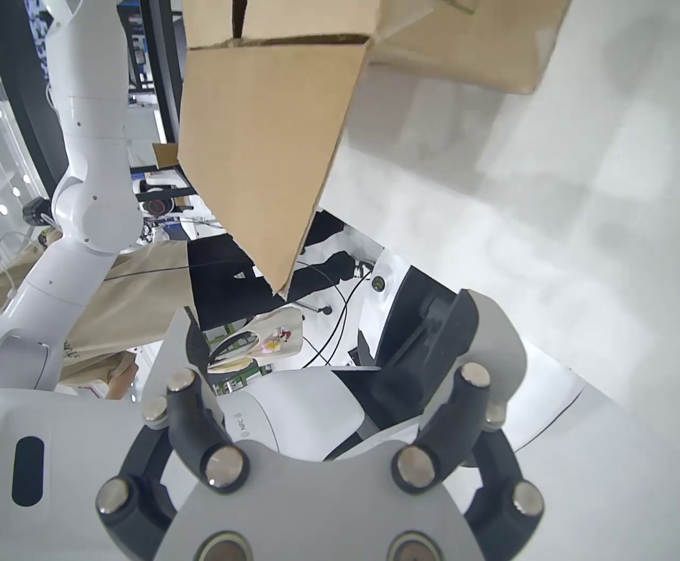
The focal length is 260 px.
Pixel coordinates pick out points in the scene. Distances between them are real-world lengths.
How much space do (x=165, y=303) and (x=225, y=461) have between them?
99.6 cm

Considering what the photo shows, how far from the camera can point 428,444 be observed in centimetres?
6.4

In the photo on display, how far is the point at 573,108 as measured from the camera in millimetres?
156

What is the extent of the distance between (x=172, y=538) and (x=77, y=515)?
0.968ft

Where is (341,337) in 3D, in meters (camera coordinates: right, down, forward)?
(0.069, 0.320, 1.533)

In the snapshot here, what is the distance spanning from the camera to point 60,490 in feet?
0.71

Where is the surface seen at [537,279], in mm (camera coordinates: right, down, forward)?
(173, -5, 205)

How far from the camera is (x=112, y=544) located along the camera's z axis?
0.693 ft

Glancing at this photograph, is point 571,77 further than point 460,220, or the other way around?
point 460,220

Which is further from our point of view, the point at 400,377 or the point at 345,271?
the point at 345,271

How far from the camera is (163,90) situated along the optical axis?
2.639ft

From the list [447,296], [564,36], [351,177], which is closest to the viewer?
[564,36]

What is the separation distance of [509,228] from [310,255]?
4.658ft

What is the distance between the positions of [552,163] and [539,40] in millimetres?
82

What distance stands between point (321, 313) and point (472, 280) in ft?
4.64

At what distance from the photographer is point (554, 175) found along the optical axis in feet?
0.58

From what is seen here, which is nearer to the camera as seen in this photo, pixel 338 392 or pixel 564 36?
pixel 564 36

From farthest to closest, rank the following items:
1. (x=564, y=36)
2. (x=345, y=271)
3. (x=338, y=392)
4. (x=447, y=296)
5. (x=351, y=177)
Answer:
(x=345, y=271)
(x=447, y=296)
(x=338, y=392)
(x=351, y=177)
(x=564, y=36)

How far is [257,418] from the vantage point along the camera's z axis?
0.39 meters

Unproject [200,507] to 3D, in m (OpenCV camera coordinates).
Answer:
(-0.026, 0.045, 0.052)

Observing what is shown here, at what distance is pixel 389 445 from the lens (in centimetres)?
6.4

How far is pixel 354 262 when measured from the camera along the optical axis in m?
1.25

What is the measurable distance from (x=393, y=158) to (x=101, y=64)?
0.40 metres
